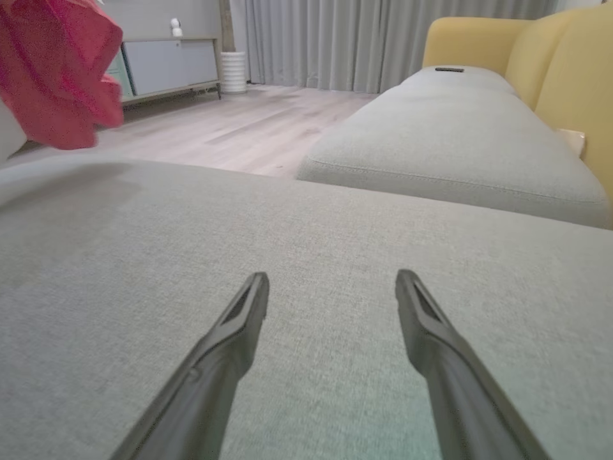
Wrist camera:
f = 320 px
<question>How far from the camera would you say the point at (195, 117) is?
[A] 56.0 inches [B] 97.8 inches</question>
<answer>B</answer>
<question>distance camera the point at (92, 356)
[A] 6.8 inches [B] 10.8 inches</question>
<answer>A</answer>
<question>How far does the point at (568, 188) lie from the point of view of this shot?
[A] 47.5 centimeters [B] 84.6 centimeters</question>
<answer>A</answer>
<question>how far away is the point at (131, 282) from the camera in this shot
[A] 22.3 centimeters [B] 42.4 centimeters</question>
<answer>A</answer>
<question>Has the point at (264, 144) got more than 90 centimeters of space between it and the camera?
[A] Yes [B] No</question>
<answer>A</answer>
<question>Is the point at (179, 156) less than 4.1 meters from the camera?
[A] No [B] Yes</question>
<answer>B</answer>
